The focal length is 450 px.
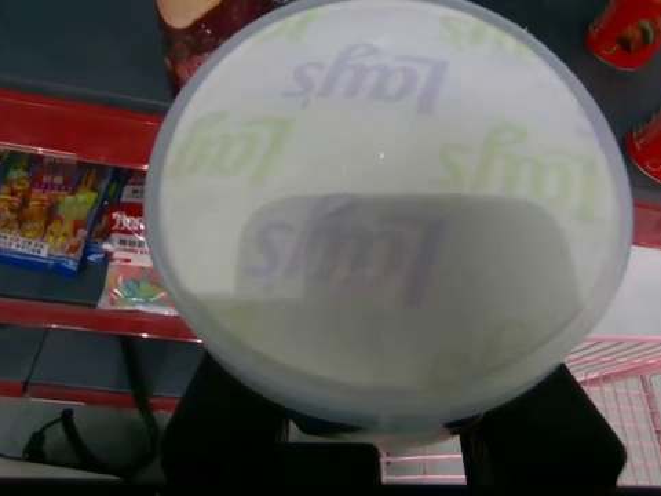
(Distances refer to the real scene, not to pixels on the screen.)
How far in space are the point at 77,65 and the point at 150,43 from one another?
0.055m

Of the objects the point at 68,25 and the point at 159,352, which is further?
the point at 159,352

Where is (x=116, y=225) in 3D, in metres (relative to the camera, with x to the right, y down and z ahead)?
(-0.325, -0.033, 0.685)

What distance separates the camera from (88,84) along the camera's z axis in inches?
12.17

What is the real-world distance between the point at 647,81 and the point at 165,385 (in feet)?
3.245

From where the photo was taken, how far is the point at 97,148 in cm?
31.8

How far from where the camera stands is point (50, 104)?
0.303 m

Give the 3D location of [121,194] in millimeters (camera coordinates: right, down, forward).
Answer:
(-334, -84, 723)

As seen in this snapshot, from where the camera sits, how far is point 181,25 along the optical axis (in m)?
0.246

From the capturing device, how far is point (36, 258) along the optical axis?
647mm

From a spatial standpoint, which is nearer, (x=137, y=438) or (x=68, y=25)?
(x=68, y=25)

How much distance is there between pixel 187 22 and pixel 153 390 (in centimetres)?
91.5

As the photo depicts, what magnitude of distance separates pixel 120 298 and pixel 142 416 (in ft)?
1.609

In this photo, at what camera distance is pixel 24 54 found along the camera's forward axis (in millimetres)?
312

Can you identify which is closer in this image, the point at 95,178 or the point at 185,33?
the point at 185,33

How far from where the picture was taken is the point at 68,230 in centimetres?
67.0

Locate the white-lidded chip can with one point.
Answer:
(391,207)

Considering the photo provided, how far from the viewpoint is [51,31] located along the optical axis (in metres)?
0.329
